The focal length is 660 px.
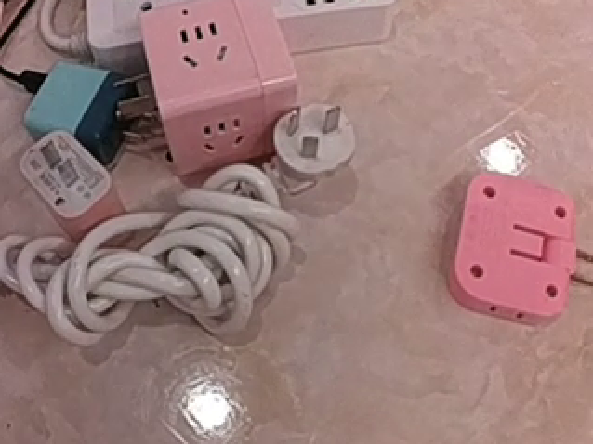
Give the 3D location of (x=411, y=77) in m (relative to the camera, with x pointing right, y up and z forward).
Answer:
(0.061, 0.077, 0.338)

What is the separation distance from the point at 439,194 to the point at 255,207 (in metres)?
0.10

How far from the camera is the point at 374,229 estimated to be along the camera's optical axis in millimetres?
302

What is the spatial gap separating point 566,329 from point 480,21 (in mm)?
181

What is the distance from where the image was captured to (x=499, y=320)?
286 millimetres

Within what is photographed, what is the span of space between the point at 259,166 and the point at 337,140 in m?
0.05

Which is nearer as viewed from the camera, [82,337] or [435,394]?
[82,337]

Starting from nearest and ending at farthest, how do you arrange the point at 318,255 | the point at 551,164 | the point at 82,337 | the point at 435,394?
1. the point at 82,337
2. the point at 435,394
3. the point at 318,255
4. the point at 551,164

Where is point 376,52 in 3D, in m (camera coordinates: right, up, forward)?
(0.043, 0.091, 0.344)

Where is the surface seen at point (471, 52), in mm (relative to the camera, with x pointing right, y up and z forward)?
(96, 94, 346)

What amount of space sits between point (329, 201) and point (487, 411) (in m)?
0.12

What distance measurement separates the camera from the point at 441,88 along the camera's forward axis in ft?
1.10

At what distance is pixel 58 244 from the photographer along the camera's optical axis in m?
0.27

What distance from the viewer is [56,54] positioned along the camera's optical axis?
0.34 metres

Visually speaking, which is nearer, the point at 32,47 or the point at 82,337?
the point at 82,337

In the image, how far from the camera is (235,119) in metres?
0.28

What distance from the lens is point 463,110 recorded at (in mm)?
331

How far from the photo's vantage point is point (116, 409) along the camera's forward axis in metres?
0.27

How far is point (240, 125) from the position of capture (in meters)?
0.28

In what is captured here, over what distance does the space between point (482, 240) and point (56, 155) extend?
18.8 centimetres

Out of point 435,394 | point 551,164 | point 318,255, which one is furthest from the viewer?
point 551,164

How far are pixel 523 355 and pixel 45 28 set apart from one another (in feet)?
0.98

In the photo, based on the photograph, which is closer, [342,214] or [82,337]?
[82,337]
